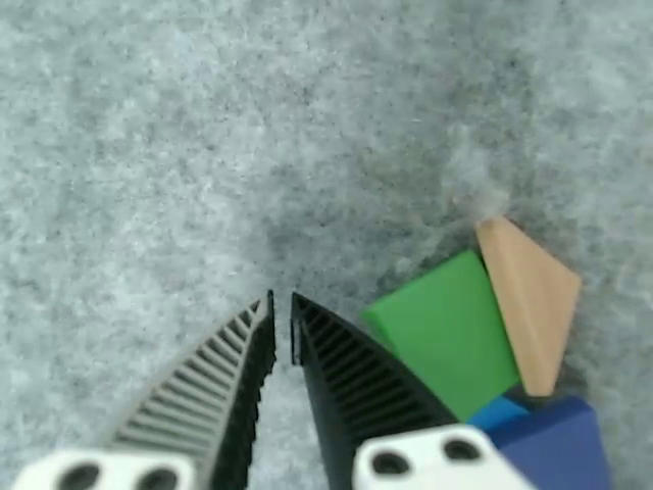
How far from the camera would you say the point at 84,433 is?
0.425 feet

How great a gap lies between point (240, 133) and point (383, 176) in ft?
0.129

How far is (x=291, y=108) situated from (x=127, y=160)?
0.149ft

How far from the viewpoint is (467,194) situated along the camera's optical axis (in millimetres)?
122

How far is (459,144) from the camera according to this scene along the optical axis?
122mm

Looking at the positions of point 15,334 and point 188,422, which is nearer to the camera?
point 188,422

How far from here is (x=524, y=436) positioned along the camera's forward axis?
0.115m

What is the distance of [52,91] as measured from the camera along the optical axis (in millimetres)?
122

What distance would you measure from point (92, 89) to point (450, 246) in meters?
0.103

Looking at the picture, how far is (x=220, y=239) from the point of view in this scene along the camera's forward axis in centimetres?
12.4

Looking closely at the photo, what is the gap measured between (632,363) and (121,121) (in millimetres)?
152

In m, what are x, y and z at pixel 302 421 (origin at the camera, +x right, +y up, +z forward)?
(-0.004, -0.050, 0.128)

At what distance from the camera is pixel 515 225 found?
122mm

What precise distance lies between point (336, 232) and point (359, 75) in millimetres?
41

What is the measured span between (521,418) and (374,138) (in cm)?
8.1

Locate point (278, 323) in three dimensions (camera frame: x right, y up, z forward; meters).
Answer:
(-0.010, -0.022, 0.126)

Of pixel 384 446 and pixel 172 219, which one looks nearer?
pixel 384 446

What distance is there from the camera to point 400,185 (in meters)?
0.122

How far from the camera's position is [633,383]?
0.128m

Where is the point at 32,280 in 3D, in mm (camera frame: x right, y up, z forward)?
(-76, -11, 125)

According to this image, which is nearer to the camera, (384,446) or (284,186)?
(384,446)
